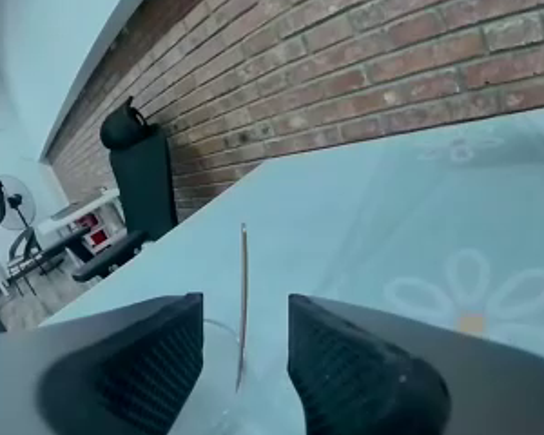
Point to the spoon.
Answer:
(243, 292)

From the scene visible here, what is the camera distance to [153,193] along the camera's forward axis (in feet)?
3.198

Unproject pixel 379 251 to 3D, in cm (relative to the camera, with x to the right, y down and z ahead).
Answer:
(11.8, 3.9, 30.0)

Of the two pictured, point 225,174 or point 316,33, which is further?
point 225,174

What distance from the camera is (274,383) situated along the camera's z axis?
21.6 centimetres

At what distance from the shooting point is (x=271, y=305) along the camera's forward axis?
298 mm

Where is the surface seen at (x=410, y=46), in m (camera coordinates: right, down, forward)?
(0.283, -0.324, 0.446)

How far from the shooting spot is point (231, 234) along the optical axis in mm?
480

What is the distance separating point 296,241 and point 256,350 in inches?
6.58

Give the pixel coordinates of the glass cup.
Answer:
[205, 428]

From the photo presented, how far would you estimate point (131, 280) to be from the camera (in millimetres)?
461

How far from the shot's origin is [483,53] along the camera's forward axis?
0.382 metres

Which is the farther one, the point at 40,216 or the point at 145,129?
the point at 40,216

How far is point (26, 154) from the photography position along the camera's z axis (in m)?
2.771

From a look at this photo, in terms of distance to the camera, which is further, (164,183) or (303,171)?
(164,183)

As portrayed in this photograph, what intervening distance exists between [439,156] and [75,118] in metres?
2.203

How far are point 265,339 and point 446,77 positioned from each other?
0.546 meters

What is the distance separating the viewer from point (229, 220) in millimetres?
534

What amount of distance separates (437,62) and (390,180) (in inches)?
10.69
